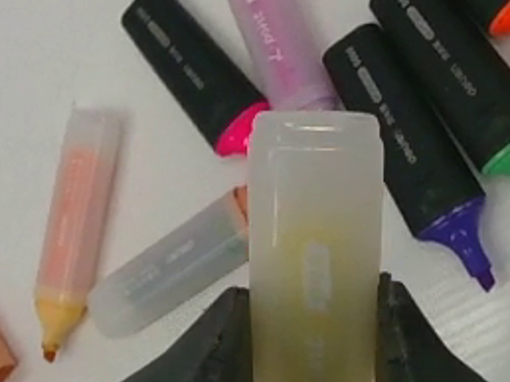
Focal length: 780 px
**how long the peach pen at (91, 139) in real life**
10.2 centimetres

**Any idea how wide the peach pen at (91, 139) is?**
2.3 centimetres

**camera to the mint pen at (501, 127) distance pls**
24.3 centimetres

